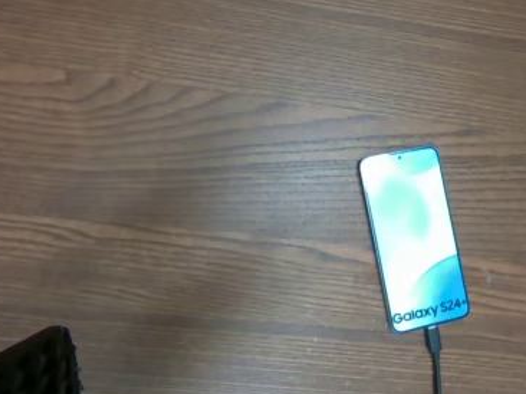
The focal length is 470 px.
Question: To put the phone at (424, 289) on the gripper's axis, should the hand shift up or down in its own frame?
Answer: down

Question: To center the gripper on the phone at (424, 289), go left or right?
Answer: right

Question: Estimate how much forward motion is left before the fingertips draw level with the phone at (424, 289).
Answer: 26.3 centimeters

